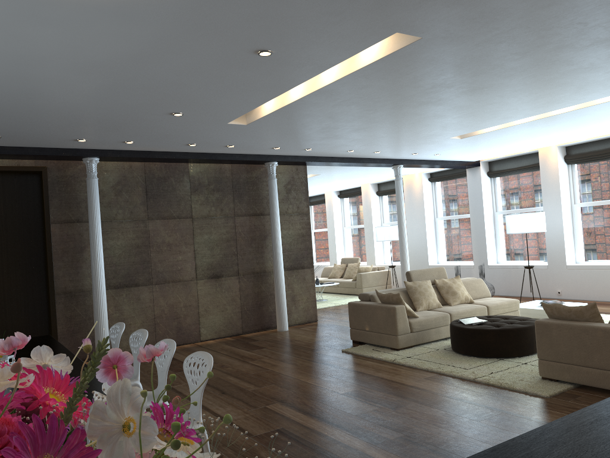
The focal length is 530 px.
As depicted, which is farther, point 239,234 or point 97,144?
point 239,234

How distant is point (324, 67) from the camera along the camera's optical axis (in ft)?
15.1

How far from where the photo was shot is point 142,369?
6840mm

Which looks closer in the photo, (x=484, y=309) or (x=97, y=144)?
(x=97, y=144)

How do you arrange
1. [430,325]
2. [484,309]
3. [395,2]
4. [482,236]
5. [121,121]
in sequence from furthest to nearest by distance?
[482,236] > [484,309] > [430,325] > [121,121] > [395,2]

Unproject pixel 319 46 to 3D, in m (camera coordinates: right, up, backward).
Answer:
(0.11, 1.41, -4.07)

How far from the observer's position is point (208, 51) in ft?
13.2

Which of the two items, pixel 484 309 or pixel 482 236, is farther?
pixel 482 236

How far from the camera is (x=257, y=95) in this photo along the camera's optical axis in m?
5.29

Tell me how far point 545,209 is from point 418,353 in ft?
18.5

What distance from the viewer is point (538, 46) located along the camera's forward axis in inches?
174

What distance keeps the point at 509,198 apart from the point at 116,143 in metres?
8.43

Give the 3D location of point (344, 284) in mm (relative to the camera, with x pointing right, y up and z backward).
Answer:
(1024, -1462, -13870)

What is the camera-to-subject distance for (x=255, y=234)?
361 inches

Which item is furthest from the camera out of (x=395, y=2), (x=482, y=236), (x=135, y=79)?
(x=482, y=236)

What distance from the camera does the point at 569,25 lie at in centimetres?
402

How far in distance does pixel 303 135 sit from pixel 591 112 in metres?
3.99

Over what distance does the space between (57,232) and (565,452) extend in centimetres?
743

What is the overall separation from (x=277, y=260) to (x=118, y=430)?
8.66 m

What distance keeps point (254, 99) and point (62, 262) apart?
399 cm

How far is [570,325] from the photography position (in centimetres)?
480

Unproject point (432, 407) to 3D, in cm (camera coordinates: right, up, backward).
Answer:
(110, -154, -455)

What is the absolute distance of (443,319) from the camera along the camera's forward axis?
720 cm
